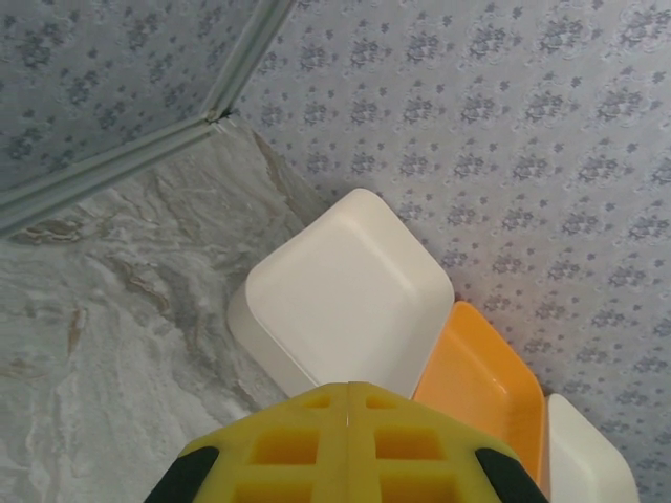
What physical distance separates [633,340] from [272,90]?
28.96 inches

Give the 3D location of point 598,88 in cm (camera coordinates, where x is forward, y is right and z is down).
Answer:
(51.8, 32.8, -20.8)

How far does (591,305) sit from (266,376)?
21.11 inches

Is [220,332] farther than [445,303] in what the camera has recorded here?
No

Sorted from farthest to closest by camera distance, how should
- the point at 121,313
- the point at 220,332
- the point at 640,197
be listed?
1. the point at 640,197
2. the point at 220,332
3. the point at 121,313

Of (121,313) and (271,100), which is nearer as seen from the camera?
(121,313)

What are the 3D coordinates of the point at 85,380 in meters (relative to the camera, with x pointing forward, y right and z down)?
(0.385, -0.242, 0.122)

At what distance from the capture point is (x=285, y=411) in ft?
0.25

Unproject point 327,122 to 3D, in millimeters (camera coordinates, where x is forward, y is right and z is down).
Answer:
(688, -22, -218)

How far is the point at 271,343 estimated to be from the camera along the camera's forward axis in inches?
17.70

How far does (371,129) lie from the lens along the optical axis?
66.4 cm

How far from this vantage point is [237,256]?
0.57 m

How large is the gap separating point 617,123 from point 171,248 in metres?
0.59

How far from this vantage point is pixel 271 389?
1.633ft

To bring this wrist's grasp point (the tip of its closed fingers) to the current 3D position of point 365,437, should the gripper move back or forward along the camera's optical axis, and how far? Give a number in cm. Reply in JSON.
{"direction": "back", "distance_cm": 2.6}

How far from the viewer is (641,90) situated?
0.50 metres

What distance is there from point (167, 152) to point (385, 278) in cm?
40.6

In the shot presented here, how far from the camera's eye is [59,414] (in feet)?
1.18

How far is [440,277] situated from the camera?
0.72 metres

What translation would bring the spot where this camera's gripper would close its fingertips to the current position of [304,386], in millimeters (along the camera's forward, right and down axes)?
(367, -42, 115)

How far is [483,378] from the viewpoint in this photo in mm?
757

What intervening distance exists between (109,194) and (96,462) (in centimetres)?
29.8

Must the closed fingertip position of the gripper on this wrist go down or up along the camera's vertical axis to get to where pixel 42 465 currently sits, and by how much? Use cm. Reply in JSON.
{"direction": "down", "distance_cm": 14.2}

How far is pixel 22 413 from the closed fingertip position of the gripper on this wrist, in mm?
385

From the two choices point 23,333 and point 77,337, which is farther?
point 77,337

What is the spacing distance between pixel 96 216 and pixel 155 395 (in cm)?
21.7

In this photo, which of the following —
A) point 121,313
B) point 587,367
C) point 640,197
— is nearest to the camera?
point 121,313
